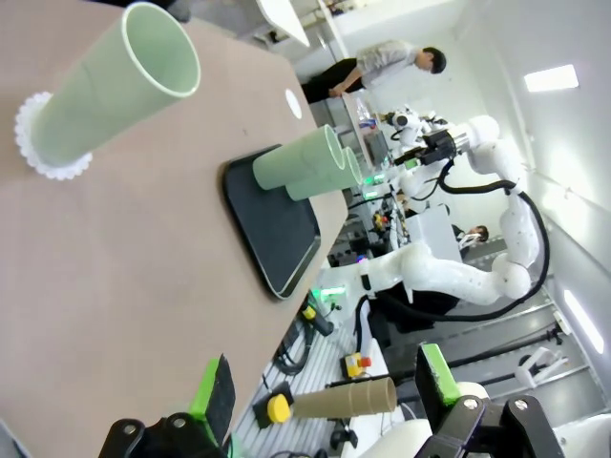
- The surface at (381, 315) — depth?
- Approximately 2.80 m.
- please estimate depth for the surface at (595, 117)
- Maybe 2.00 m.
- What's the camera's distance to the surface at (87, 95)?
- The depth is 0.21 m.
